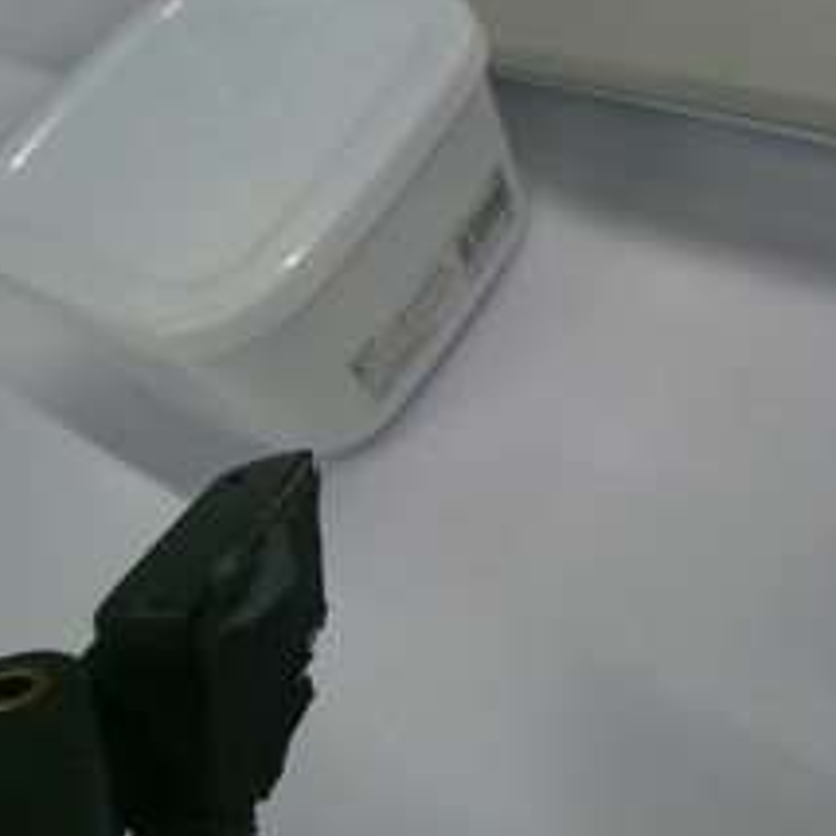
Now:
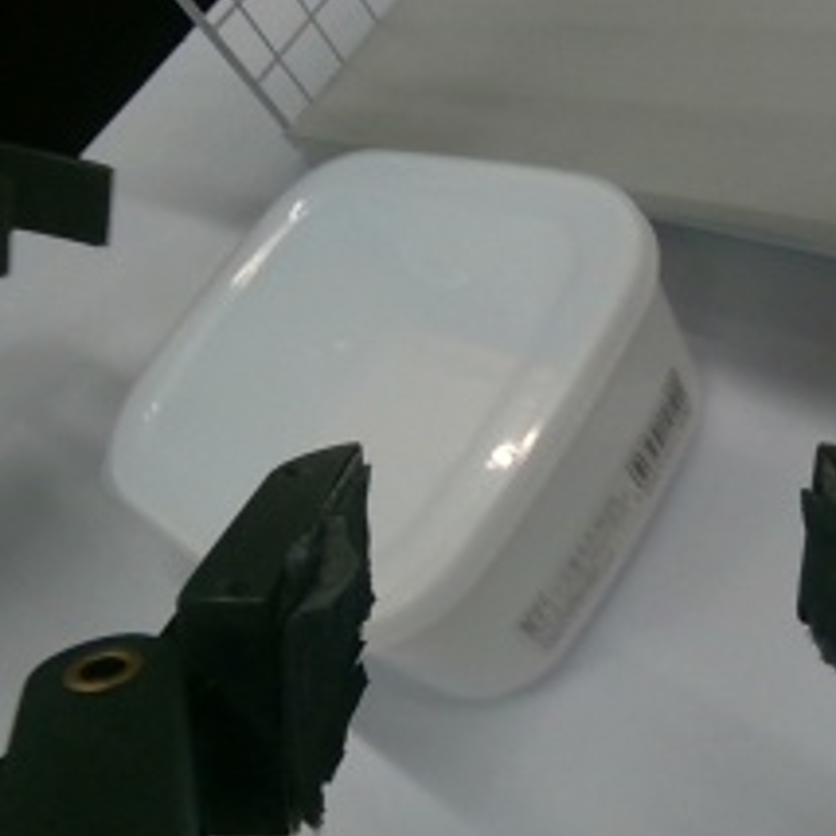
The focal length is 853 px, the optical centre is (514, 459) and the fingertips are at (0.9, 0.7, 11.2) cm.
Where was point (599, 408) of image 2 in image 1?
[429, 161]
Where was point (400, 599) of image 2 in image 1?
[222, 313]
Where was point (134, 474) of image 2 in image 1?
out of view
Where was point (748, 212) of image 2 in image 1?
[573, 62]
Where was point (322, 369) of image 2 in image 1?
[177, 139]
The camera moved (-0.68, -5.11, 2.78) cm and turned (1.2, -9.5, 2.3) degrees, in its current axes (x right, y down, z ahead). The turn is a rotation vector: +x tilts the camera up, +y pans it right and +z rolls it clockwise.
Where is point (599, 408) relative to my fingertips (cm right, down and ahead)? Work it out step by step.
Match in image 1: (429, 161)
Lens distortion: small
Corrected for the turn = (429, 161) rotated by (-1.2, 9.5, -2.3) degrees = (559, 183)
Parallax in y = 183 − 408 = -225 px
Pixels from centre = 183 − 459 = -276 px
Depth = (focal length × move down − pixels from centre × move ahead) ÷ parallax = (853 × (-5.11) − (-276) × 2.78) ÷ (-225) = (-4358.83 − (-767.28)) ÷ (-225) = -3591.55 ÷ (-225) = 16.0 cm
Right of the camera = (x − centre x) × depth ÷ focal length = (599 − 514) × 16.0 ÷ 853 = 1.6 cm
Down from the camera = (y − centre y) × depth ÷ focal length = (408 − 459) × 16.0 ÷ 853 = -1.0 cm
From the fingertips = (right, down, depth) − fingertips = (1.6, -1.0, 16.0) − (0.9, 0.7, 11.2) = (0.7, -1.7, 4.8) cm
Between the fingers? no
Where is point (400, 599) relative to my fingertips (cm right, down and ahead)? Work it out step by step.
Match in image 1: (222, 313)
Lens distortion: small
Corrected for the turn = (222, 313) rotated by (-1.2, 9.5, -2.3) degrees = (369, 346)
Parallax in y = 346 − 599 = -253 px
Pixels from centre = 346 − 459 = -113 px
Depth = (focal length × move down − pixels from centre × move ahead) ÷ parallax = (853 × (-5.11) − (-113) × 2.78) ÷ (-253) = (-4358.83 − (-314.14)) ÷ (-253) = -4044.69 ÷ (-253) = 16.0 cm
Right of the camera = (x − centre x) × depth ÷ focal length = (400 − 514) × 16.0 ÷ 853 = -2.1 cm
Down from the camera = (y − centre y) × depth ÷ focal length = (599 − 459) × 16.0 ÷ 853 = 2.6 cm
From the fingertips = (right, down, depth) − fingertips = (-2.1, 2.6, 16.0) − (0.9, 0.7, 11.2) = (-3.0, 1.9, 4.8) cm
Between the fingers? no
